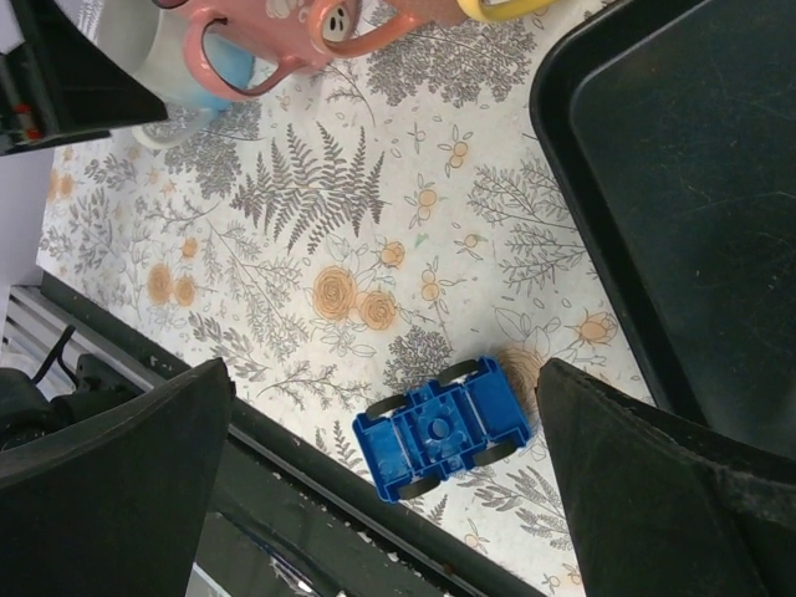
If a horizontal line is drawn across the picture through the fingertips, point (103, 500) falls below it.
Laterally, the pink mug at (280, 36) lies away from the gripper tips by 2.7 inches to the left.
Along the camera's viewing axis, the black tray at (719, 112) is 10.2 inches out.
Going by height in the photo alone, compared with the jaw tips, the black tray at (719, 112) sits higher.
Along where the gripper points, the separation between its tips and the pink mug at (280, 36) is 10.9 inches.
